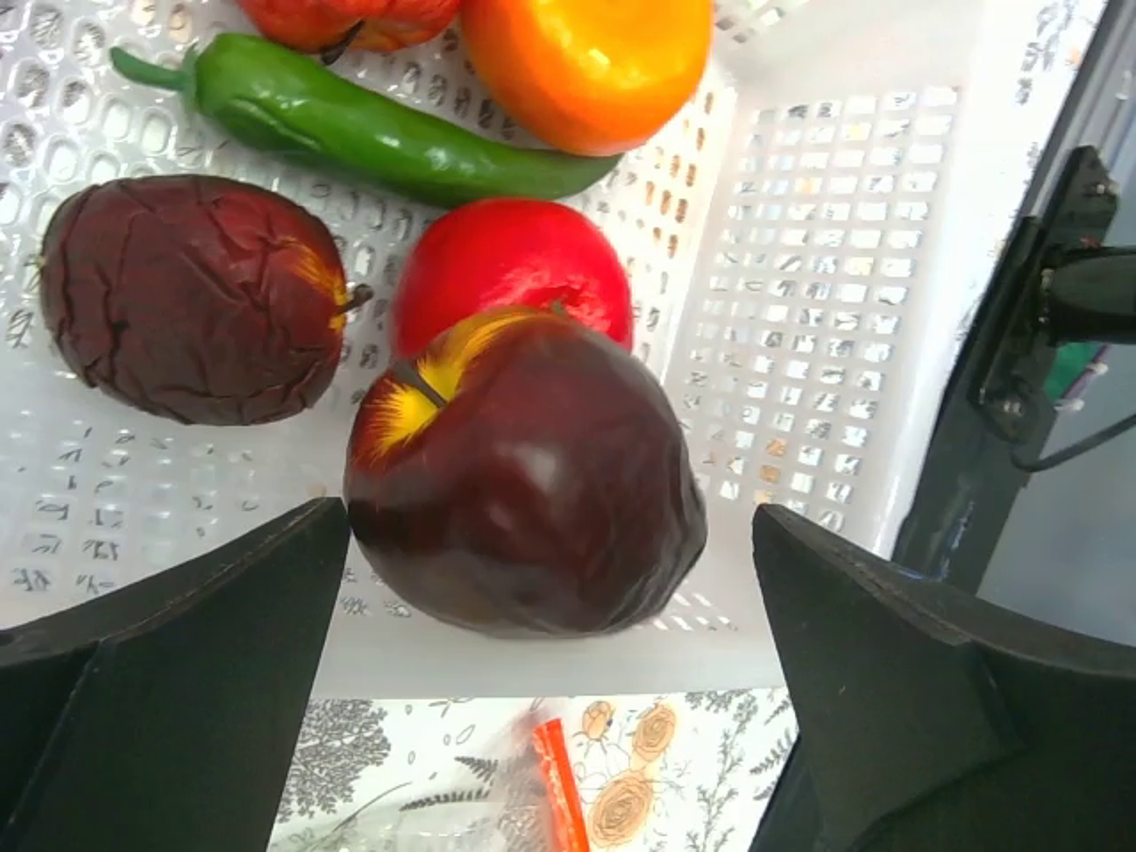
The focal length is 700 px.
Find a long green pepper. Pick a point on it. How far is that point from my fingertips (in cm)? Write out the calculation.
Where the fingertips would meet: at (547, 516), depth ≈ 14.9 cm
Long green pepper: at (357, 125), depth ≈ 19.5 cm
Forward = object depth - fingertip depth = 19.5 - 14.9 = 4.6 cm
Right of the fingertips ≈ -5.4 cm
Down from the fingertips ≈ -10.5 cm
Straight-line distance = sqrt(forward^2 + right^2 + down^2) = sqrt(4.6^2 + (-5.4)^2 + (-10.5)^2) = 12.7 cm
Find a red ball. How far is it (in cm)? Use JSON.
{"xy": [510, 267], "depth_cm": 19.3}
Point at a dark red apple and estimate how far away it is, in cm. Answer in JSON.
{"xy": [524, 469], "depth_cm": 12.3}
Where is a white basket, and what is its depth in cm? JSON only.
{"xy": [835, 233], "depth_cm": 26.4}
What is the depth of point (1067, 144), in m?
0.460
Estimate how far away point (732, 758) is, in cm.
38.3
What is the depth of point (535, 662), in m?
0.174
